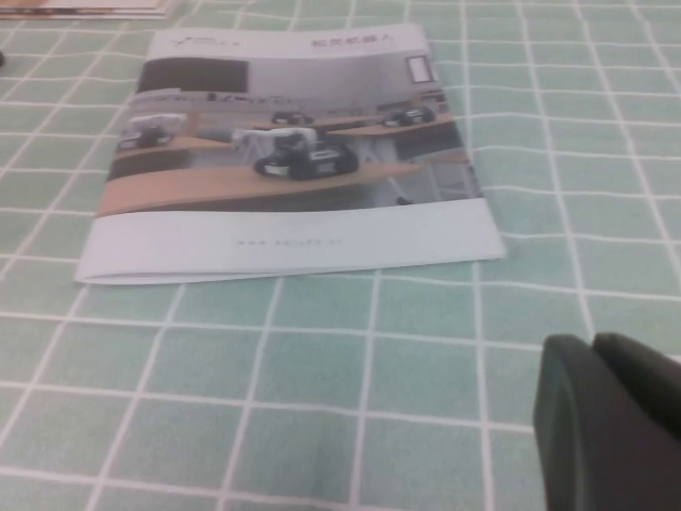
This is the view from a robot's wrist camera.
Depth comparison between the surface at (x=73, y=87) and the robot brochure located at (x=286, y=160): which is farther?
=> The surface at (x=73, y=87)
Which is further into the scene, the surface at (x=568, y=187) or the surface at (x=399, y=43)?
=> The surface at (x=399, y=43)
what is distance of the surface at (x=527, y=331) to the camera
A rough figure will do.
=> 29 centimeters
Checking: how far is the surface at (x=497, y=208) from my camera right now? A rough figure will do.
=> 35 centimeters
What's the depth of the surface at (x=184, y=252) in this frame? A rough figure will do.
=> 33 centimeters
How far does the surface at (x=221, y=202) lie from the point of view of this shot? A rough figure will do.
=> 36 centimeters
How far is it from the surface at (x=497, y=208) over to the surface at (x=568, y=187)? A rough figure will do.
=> 5 centimeters
